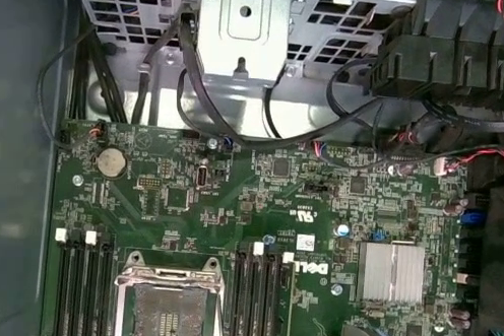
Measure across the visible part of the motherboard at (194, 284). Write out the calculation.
True size ≈ 30.2 cm
Endpoints: (47, 272), (455, 306)
Apparent size = √((455 - 47)² + (306 - 272)²) = 409 px
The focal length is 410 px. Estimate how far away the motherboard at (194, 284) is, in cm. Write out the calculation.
Depth = focal length × true size / apparent size = 410 × 30.2 / 409 = 30.3 cm
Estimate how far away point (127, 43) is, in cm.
30.1
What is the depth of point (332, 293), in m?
0.30
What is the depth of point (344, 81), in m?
0.32
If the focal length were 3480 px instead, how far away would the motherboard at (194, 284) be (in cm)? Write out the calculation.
Depth = focal length × true size / apparent size = 3480 × 30.2 / 409 = 257.0 cm
